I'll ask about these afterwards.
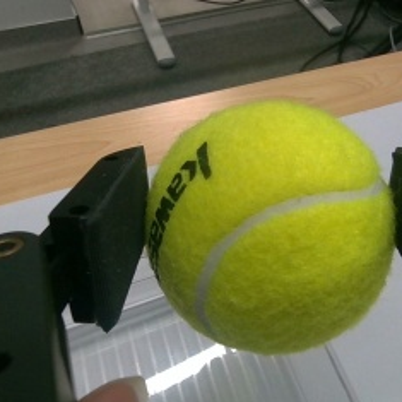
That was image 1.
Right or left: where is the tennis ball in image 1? right
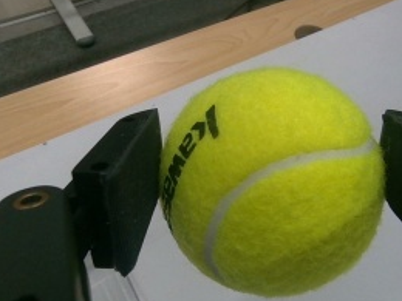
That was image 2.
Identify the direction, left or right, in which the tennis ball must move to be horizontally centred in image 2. left
